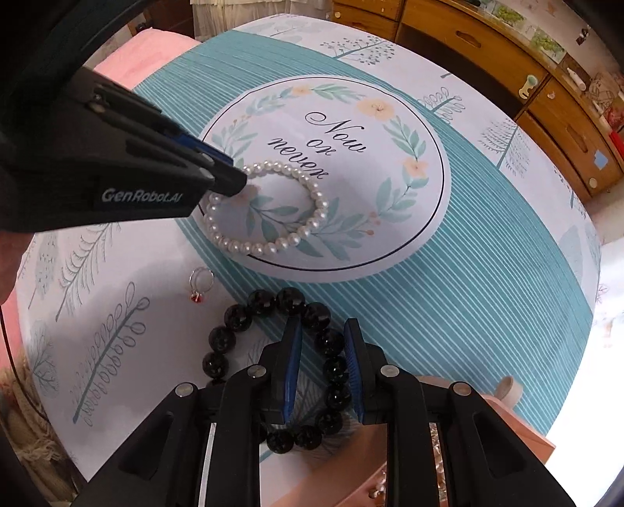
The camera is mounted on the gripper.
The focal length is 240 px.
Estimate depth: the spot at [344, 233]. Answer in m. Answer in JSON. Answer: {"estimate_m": 0.144}
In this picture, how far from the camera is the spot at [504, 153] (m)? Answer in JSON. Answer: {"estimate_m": 0.170}
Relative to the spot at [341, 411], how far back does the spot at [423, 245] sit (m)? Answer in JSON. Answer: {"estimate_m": 0.024}
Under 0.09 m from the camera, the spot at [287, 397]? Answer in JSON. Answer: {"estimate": true}
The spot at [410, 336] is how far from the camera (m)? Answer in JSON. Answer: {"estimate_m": 0.131}
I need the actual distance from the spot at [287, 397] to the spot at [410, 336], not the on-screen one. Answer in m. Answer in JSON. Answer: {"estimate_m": 0.089}
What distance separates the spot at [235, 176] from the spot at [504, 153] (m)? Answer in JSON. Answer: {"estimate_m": 0.250}
